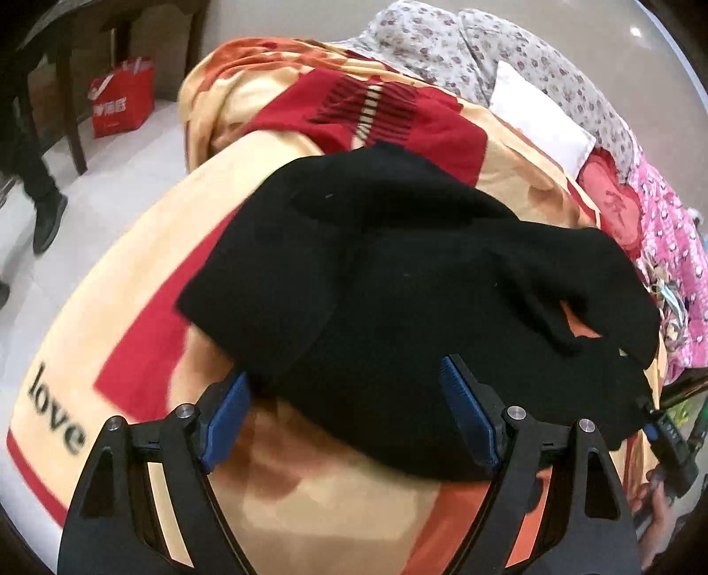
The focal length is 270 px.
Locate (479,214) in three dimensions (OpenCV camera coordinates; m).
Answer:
(0.095, -0.055, 0.180)

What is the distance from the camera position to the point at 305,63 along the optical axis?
0.318 meters

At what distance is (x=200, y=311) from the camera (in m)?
0.102

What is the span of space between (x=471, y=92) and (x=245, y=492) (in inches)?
36.28

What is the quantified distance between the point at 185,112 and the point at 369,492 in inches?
18.40

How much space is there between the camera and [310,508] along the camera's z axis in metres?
0.094

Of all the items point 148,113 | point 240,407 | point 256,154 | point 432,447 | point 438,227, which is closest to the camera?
point 240,407

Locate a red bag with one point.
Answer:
[121, 102]

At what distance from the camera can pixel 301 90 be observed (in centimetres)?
22.9

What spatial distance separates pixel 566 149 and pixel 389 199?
2.644 feet

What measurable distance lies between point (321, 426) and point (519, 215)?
26.7 cm

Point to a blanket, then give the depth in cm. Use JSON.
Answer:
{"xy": [132, 274], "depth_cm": 12.0}

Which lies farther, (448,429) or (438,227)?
(438,227)

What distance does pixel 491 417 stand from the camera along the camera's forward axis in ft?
0.226

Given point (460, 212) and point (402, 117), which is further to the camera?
point (402, 117)

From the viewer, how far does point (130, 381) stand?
0.095m

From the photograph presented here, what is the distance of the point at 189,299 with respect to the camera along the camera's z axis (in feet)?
0.335

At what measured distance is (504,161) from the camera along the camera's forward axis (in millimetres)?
231

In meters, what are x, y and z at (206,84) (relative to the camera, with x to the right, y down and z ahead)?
(-0.200, -0.285, 0.259)
